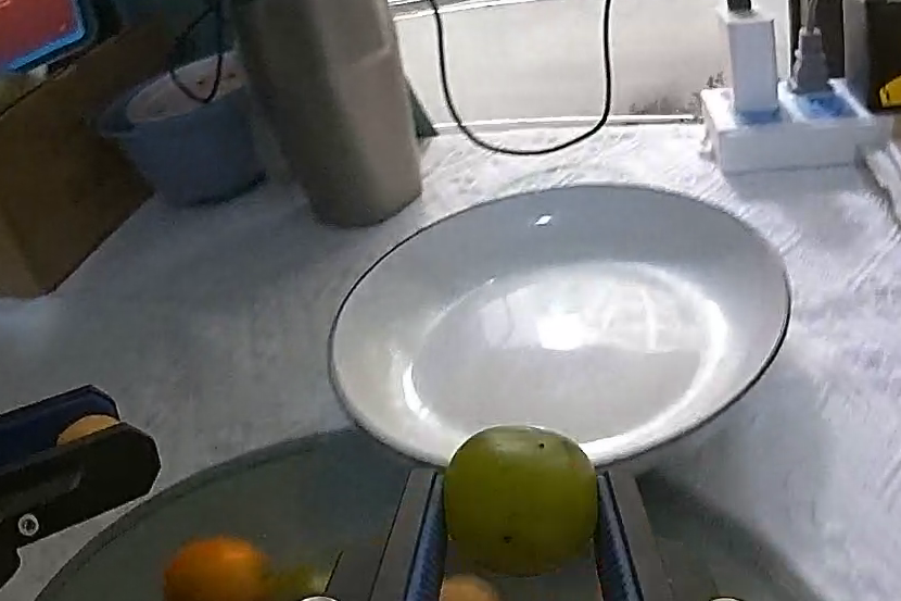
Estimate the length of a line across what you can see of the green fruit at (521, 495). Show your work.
Physical size ≈ 2.6 cm
Edge pixels: (521, 427), (521, 574)
Size in pixels = 574 − 427 = 147 px
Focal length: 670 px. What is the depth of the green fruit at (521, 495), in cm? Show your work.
Distance from the camera = focal length × physical size / size in pixels = 670 × 2.6 / 147 = 11.9 cm
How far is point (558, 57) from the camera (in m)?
1.838
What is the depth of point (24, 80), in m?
0.366
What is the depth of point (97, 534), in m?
0.232
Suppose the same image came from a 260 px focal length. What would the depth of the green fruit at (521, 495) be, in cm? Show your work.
Distance from the camera = focal length × physical size / size in pixels = 260 × 2.6 / 147 = 4.6 cm
